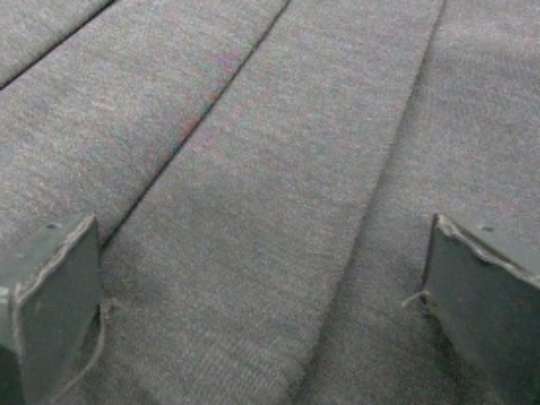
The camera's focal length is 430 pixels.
I want to know how far the spot at pixel (246,189) is from the camera. Use centimeters. Tell me briefly.
Roughly 11.0 cm from the viewpoint.
Let me know the depth of the spot at pixel (523,341). Use centimeters. Answer in a sentence.
The camera is 6.5 cm from the spot at pixel (523,341).
How far is the spot at pixel (61,234) from where the picture was taken? Use centimeters. Answer in a sentence.
It's 7.3 cm away.
